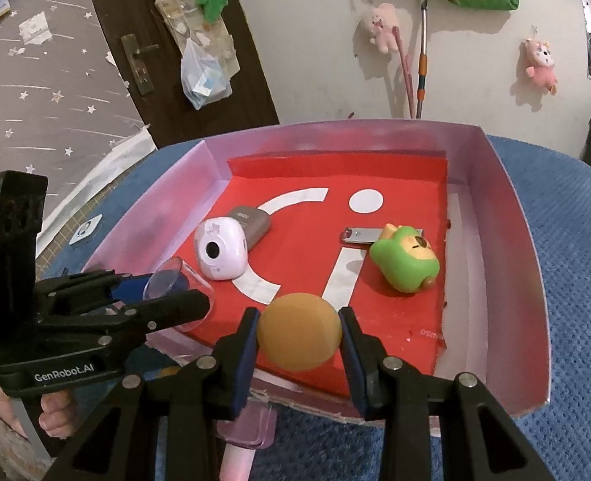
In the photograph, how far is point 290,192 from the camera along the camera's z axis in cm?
27.6

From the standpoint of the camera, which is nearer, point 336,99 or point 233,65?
point 233,65

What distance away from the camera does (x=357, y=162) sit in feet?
0.805

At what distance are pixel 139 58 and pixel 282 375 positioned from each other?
101.7 centimetres

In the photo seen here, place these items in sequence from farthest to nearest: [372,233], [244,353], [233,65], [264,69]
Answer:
1. [264,69]
2. [233,65]
3. [372,233]
4. [244,353]

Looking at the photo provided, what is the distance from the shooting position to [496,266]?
13.3cm

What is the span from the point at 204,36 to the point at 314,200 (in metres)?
1.050

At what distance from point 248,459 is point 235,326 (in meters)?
0.096

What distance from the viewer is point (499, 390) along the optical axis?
0.083 m

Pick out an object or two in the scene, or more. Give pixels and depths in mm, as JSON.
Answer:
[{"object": "pink-walled box", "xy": [521, 247], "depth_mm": 96}, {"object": "tan round ball", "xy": [297, 332], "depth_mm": 106}, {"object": "toy", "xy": [405, 262], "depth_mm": 142}]

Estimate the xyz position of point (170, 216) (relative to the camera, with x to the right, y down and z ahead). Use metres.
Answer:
(-0.141, -0.028, 0.267)

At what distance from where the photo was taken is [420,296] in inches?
6.10

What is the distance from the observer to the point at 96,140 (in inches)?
21.53

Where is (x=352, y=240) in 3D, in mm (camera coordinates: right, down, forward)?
(45, 0, 201)

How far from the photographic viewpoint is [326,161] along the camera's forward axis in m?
0.258

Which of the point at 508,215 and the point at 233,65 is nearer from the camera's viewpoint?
the point at 508,215

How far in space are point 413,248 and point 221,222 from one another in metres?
0.141

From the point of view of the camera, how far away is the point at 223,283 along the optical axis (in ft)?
0.691
